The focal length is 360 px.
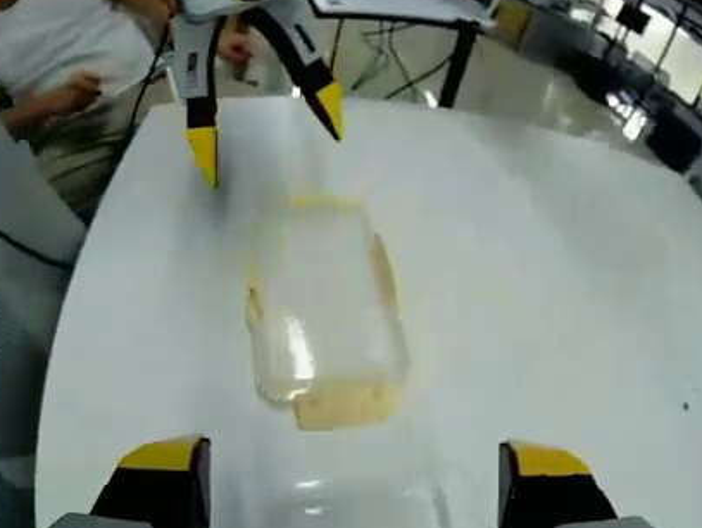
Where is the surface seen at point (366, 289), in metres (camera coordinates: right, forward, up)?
(0.012, 0.284, -0.019)

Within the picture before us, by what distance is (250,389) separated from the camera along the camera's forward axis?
8.76 inches

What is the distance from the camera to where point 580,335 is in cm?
28.5

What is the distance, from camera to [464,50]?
0.638 meters

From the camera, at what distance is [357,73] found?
0.888 meters

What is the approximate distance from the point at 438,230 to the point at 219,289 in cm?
20.4

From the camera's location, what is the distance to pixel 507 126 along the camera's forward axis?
527 millimetres

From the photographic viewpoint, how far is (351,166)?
383 millimetres

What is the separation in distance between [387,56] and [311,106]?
0.762 meters

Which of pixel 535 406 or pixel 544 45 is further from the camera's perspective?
pixel 544 45

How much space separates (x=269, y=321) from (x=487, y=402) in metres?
0.168

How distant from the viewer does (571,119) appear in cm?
270.5

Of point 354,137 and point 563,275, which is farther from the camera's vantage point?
point 354,137

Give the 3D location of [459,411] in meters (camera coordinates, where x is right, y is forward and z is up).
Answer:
(0.076, 0.231, -0.102)

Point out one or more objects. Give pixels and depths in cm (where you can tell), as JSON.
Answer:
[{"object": "person", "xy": [38, 45]}, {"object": "container", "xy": [318, 316], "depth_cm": 26.3}]

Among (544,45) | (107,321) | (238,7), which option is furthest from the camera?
(544,45)

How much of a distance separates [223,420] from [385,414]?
0.105 m

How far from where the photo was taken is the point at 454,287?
0.299 meters
